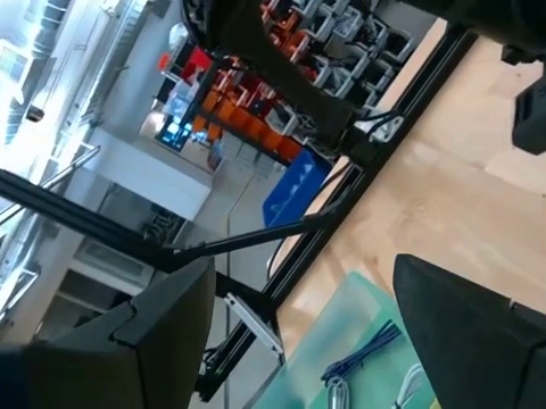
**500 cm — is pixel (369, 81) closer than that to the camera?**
yes

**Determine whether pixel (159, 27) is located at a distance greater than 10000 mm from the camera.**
no

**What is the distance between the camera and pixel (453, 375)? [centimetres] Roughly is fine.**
Approximately 8 cm.

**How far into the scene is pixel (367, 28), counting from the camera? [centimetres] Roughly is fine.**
Roughly 208 cm.

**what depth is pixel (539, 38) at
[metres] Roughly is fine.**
Pixel (539, 38) sits about 0.21 m away.

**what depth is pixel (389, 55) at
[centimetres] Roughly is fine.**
212 cm or so.

